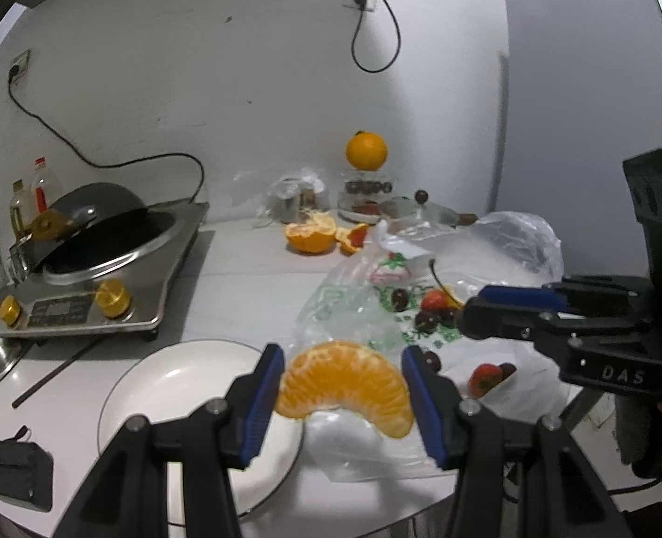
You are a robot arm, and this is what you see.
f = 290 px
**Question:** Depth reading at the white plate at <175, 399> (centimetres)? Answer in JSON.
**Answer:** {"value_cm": 22.1}

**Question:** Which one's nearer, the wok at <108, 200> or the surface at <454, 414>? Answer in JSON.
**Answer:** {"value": "surface at <454, 414>"}

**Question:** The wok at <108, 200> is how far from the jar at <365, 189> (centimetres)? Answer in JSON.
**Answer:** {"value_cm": 54.0}

